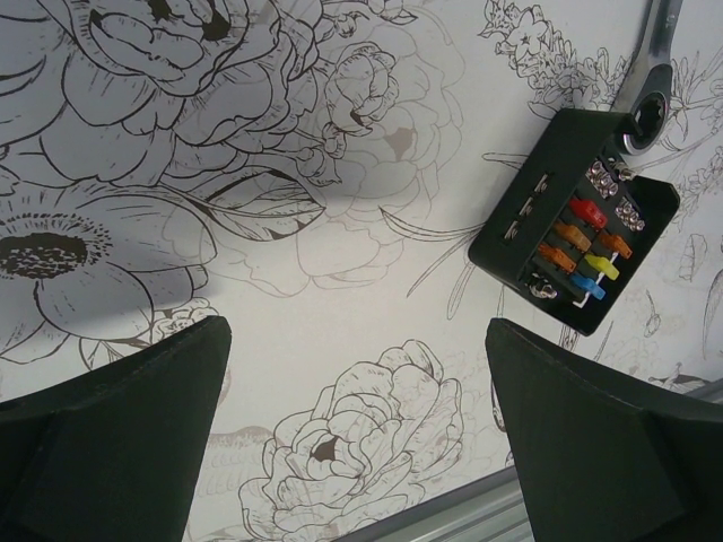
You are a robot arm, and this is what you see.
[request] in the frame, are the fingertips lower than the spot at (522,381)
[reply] No
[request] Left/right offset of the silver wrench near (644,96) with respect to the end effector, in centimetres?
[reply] Right 14.8 centimetres
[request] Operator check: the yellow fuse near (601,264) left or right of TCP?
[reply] Right
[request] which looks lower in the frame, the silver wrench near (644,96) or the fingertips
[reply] The fingertips
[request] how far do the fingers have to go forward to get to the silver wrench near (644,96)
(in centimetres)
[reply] 12.6 centimetres
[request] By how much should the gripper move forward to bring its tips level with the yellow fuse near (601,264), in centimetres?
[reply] 6.2 centimetres
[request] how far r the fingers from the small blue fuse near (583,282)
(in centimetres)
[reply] 14.0 centimetres
